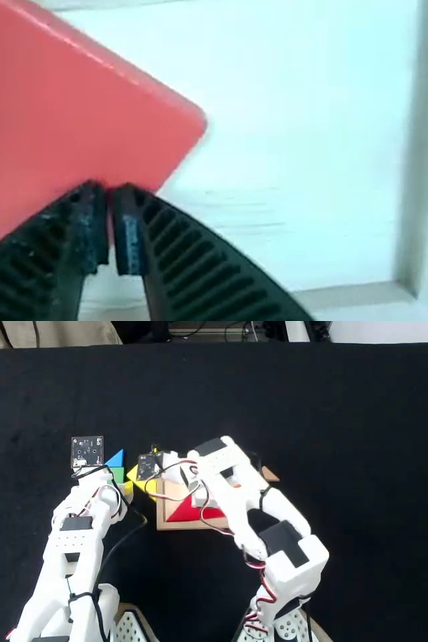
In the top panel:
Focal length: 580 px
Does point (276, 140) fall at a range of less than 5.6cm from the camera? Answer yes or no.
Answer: no
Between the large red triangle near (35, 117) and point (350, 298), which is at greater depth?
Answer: point (350, 298)
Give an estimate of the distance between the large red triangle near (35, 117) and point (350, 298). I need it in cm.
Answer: 9cm
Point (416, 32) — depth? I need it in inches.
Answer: 5in
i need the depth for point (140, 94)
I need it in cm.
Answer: 11cm
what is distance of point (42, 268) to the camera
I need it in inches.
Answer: 4in
